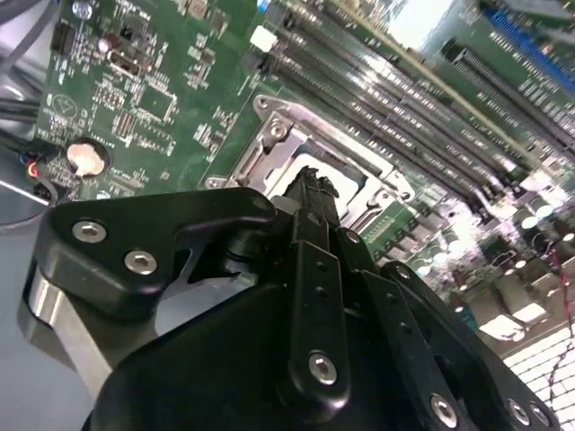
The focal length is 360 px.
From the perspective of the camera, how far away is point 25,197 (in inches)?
8.05

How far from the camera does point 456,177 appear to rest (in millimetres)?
191

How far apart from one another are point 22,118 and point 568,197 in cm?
30.8

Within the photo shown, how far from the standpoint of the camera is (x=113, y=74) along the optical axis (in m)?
0.171

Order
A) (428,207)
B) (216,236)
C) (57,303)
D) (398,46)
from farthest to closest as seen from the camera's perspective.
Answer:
1. (428,207)
2. (398,46)
3. (216,236)
4. (57,303)

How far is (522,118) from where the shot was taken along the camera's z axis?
0.546 feet

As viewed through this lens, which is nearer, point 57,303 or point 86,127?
point 57,303

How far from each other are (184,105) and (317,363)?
5.94 inches

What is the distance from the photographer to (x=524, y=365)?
0.702 ft

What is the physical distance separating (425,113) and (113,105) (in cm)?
15.5

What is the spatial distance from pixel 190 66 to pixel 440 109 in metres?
0.120

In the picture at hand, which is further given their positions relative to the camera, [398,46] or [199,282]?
[398,46]

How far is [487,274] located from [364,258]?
16.2cm

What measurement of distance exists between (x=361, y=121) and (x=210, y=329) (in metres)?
0.137

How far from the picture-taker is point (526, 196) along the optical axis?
176 millimetres

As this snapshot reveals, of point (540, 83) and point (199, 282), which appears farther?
point (540, 83)

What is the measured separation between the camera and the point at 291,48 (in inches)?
6.16

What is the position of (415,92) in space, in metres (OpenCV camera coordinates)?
(0.060, -0.056, 0.165)

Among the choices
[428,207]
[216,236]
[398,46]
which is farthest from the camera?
[428,207]

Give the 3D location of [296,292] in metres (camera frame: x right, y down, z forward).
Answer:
(0.002, 0.017, 0.079)

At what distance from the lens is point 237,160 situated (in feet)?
0.636

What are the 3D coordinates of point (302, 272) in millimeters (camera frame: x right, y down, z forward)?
(4, 14, 85)

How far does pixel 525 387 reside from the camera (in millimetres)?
85
